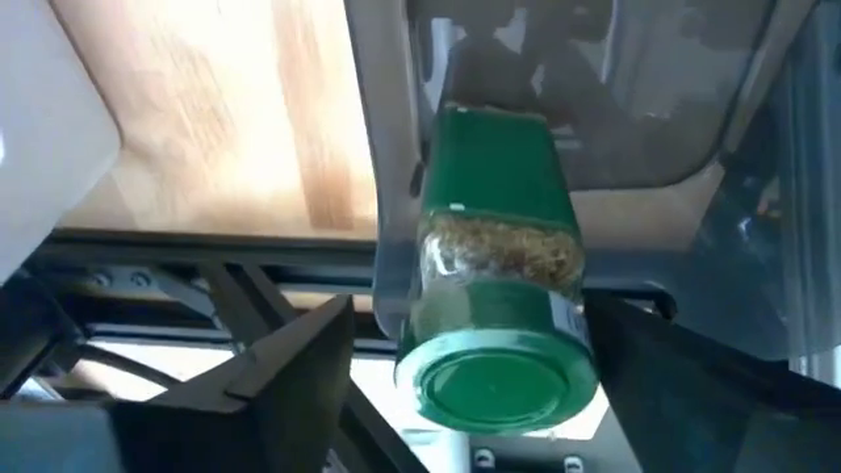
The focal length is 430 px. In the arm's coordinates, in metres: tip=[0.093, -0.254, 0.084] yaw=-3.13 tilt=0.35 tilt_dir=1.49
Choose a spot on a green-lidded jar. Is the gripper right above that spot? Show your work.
Green-lidded jar: pixel (494, 372)
Going straight down, the gripper lands at: (463, 315)
Gap right in the image ≈ 0.006 m
Gap up in the image ≈ 0.003 m
Image right, in the arm's axes = (cos(yaw), sin(yaw)) = (cos(-3.13), sin(-3.13)) = (-1.000, -0.012)
Image up, in the arm's axes = (-sin(yaw), cos(yaw)) = (0.012, -1.000)
Move = gap right × image right + gap up × image up = 0.006 × (-1.000, -0.012) + 0.003 × (0.012, -1.000) = (-0.006, -0.003) m
New position = tip + move = (0.093, -0.254) + (-0.006, -0.003) = (0.087, -0.257) m
Length of the move = √((-0.006)² + (-0.003)²) = 0.007 m
Lined up (within 0.02 m)? 0.007 < 0.02, so yes
